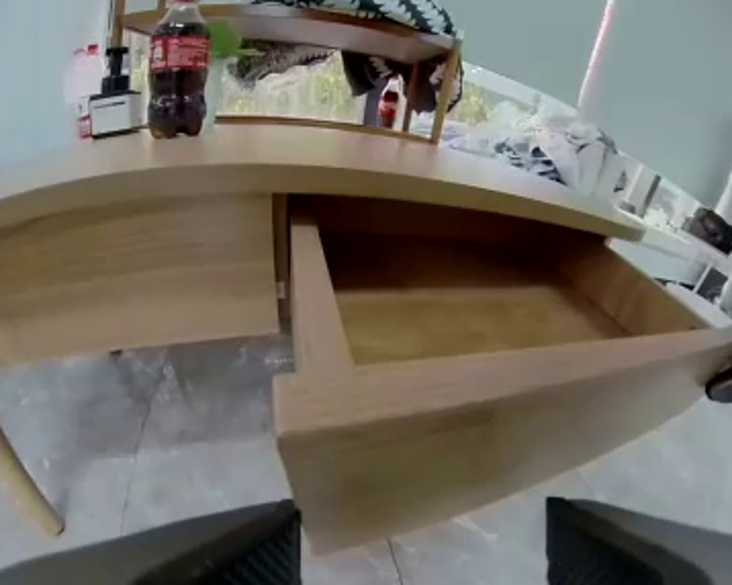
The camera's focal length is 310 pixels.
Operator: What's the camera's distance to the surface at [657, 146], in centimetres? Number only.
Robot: 118.9
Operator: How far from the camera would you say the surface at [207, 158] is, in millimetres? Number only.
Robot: 171
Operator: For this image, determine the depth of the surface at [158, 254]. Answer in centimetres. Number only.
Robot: 19.9
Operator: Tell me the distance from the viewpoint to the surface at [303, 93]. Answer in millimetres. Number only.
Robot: 1230
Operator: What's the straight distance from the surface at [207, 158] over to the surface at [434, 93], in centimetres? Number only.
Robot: 80.1
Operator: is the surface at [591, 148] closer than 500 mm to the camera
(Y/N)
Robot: N
